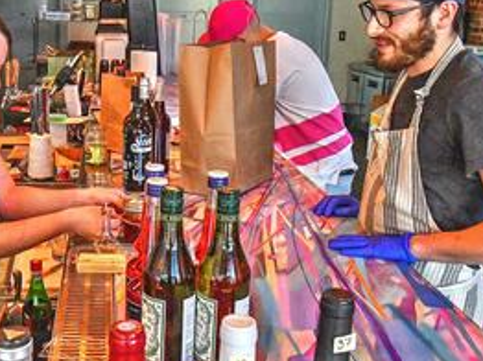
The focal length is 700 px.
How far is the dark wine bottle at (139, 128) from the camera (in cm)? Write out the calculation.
Endpoints: (139, 77), (139, 192)
Actual size ≈ 33.2 cm
Size in the image = 192 - 77 = 115 px
Distance from the camera = focal length × actual size / size in the image = 700 × 33.2 / 115 = 202.1 cm
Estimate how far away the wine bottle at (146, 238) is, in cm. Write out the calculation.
Endpoints: (158, 176), (129, 314)
Actual size ≈ 23.9 cm
Size in the image = √((158 - 129)² + (314 - 176)²) = 141 px
Distance from the camera = focal length × actual size / size in the image = 700 × 23.9 / 141 = 118.7 cm
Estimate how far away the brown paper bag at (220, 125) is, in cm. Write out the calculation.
Endpoints: (239, 41), (239, 190)
Actual size ≈ 36.4 cm
Size in the image = 190 - 41 = 149 px
Distance from the camera = focal length × actual size / size in the image = 700 × 36.4 / 149 = 171.0 cm
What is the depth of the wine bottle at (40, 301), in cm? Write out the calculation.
Endpoints: (30, 261), (48, 342)
Actual size ≈ 22.2 cm
Size in the image = √((48 - 30)² + (342 - 261)²) = 83 px
Distance from the camera = focal length × actual size / size in the image = 700 × 22.2 / 83 = 187.2 cm
